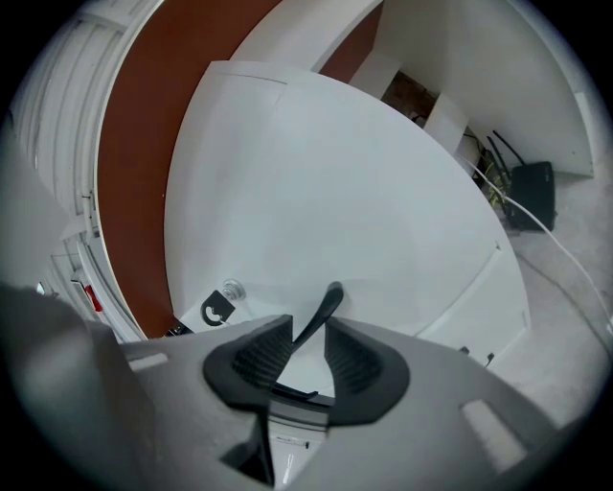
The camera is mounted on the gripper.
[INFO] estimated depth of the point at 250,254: 0.105 meters.
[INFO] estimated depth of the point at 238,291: 0.120 meters.
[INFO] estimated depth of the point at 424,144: 0.061 meters.
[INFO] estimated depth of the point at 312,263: 0.098 meters.
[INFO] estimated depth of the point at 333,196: 0.081 meters.
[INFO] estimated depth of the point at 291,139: 0.074 meters.
